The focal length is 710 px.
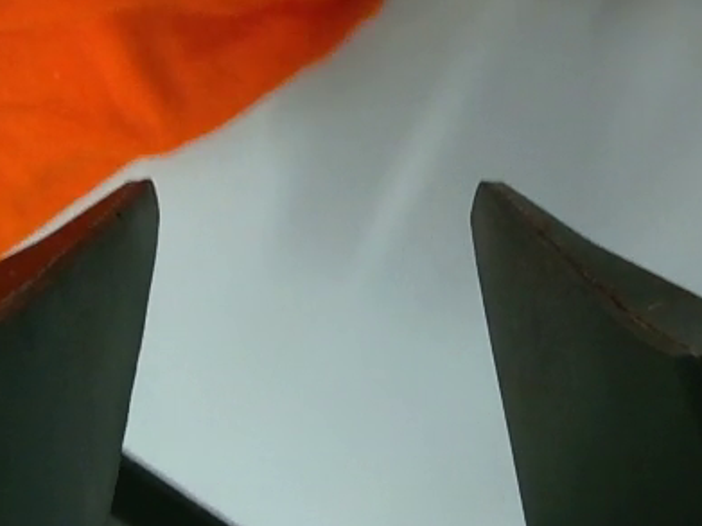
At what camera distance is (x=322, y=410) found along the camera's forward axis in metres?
0.221

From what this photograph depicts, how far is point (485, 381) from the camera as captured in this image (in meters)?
0.205

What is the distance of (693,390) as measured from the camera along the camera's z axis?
7.2 centimetres

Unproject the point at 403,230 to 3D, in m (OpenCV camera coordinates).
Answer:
(0.014, -0.009, 0.197)

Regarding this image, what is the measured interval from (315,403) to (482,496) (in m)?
0.056

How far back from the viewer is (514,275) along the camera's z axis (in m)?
0.121

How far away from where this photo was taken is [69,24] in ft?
0.574

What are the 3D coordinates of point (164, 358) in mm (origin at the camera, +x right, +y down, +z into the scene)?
(-61, 31, 231)

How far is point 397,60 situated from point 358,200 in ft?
0.132

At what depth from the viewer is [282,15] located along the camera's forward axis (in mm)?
172

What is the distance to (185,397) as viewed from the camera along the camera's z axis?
23.3 cm

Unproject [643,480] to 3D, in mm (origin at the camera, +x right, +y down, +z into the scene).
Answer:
(33, 25, 84)

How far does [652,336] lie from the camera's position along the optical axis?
7.8 cm

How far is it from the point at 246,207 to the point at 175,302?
0.042m

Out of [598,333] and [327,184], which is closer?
[598,333]

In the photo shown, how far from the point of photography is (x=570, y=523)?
0.105 metres

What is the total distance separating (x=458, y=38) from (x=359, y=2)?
2.7 cm

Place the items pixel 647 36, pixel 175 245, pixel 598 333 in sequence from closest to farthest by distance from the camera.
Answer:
pixel 598 333 → pixel 647 36 → pixel 175 245

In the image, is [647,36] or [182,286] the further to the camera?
[182,286]

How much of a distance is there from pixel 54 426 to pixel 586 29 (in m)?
0.147

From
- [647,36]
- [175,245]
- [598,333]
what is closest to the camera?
[598,333]

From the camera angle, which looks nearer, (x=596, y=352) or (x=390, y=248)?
(x=596, y=352)
